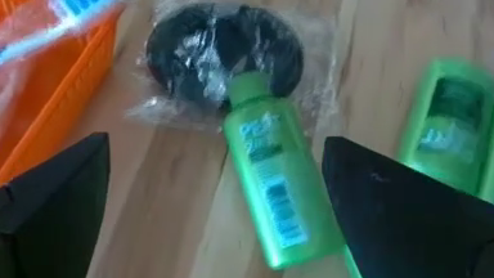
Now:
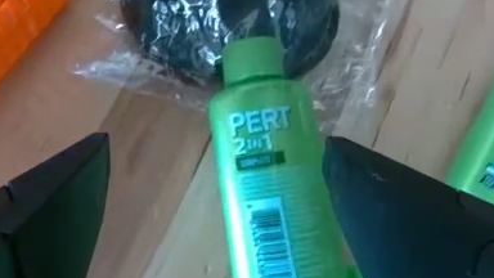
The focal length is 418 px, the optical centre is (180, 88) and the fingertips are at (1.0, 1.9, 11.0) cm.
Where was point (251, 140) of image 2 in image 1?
[257, 142]
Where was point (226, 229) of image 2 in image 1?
[250, 208]
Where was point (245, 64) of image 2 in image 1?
[243, 91]
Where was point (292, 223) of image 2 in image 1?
[294, 192]
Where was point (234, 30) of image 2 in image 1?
[232, 72]
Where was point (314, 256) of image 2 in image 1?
[312, 212]
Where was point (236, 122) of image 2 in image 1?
[244, 131]
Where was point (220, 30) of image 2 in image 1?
[222, 73]
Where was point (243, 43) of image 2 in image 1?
[240, 77]
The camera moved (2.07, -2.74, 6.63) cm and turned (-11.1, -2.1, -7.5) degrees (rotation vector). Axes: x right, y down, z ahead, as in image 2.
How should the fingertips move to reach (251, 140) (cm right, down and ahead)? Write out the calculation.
In image 1: (257, 142)
Lens distortion: small
With the camera's turn undone = (257, 142) rotated by (11.1, 2.1, 7.5) degrees = (270, 72)
Disparity in y = 72 - 140 = -68 px
Pixels from centre = 72 - 88 = -16 px
Depth = (focal length * move down - pixels from centre * move ahead) / disparity = (418 * (-2.74) - (-16) * 6.63) / (-68) = (-1145.32 - (-106.08)) / (-68) = -1039.24 / (-68) = 15.3 cm
Right of the camera = (x - centre x) * depth / focal length = (251 - 180) * 15.3 / 418 = 2.6 cm
Down from the camera = (y - centre y) * depth / focal length = (140 - 88) * 15.3 / 418 = 1.9 cm
From the fingertips = (right, down, depth) - fingertips = (2.6, 1.9, 15.3) - (1.0, 1.9, 11.0) = (1.6, 0.0, 4.3) cm
Between the fingers? no
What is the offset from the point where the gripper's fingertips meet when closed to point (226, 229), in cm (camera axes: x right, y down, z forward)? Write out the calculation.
In image 1: (250, 208)
Lens distortion: small
With the camera's turn undone = (250, 208) rotated by (11.1, 2.1, 7.5) degrees = (252, 133)
Disparity in y = 133 - 229 = -96 px
Pixels from centre = 133 - 88 = 45 px
Depth = (focal length * move down - pixels from centre * move ahead) / disparity = (418 * (-2.74) - 45 * 6.63) / (-96) = (-1145.32 - 298.35) / (-96) = -1443.67 / (-96) = 15.0 cm
Right of the camera = (x - centre x) * depth / focal length = (226 - 180) * 15.0 / 418 = 1.7 cm
Down from the camera = (y - centre y) * depth / focal length = (229 - 88) * 15.0 / 418 = 5.1 cm
From the fingertips = (right, down, depth) - fingertips = (1.7, 5.1, 15.0) - (1.0, 1.9, 11.0) = (0.7, 3.2, 4.0) cm
Between the fingers? no
